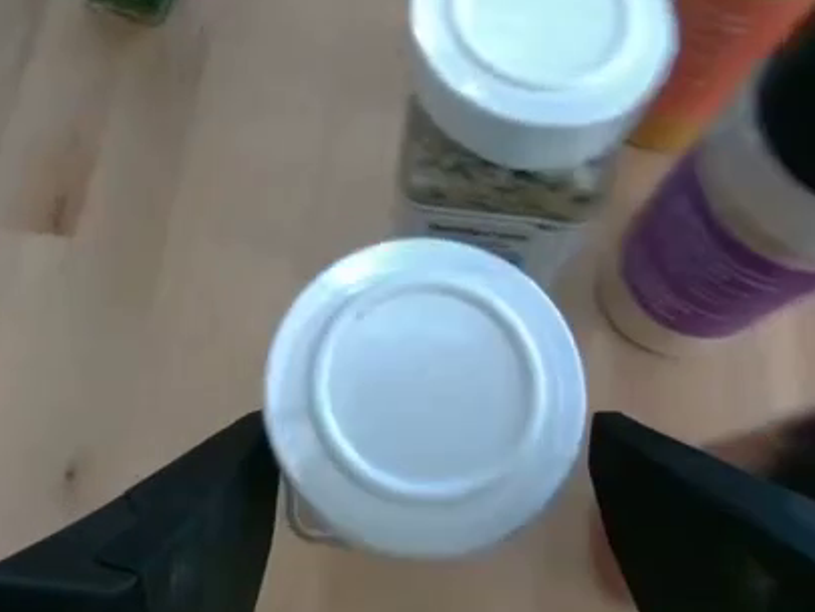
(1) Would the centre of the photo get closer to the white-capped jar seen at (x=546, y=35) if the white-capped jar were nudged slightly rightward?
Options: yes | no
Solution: no
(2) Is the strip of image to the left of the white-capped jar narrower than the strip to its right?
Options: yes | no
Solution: no
